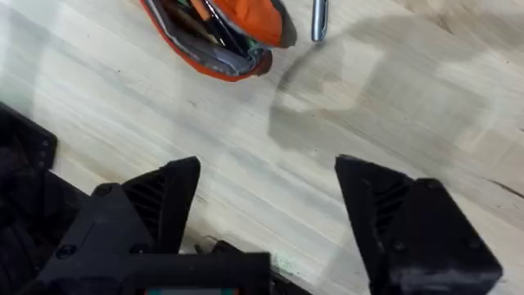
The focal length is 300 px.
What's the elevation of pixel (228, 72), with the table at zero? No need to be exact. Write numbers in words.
Seven centimetres.
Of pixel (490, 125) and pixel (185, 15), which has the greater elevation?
Pixel (185, 15).
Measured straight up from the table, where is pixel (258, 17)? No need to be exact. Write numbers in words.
Seven centimetres.
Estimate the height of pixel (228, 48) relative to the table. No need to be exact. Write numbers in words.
Three centimetres.
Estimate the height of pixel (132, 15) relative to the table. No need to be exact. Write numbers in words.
Zero centimetres.
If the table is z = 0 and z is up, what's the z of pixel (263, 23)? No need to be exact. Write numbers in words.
Seven centimetres.
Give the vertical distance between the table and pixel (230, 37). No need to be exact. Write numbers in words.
Three centimetres.
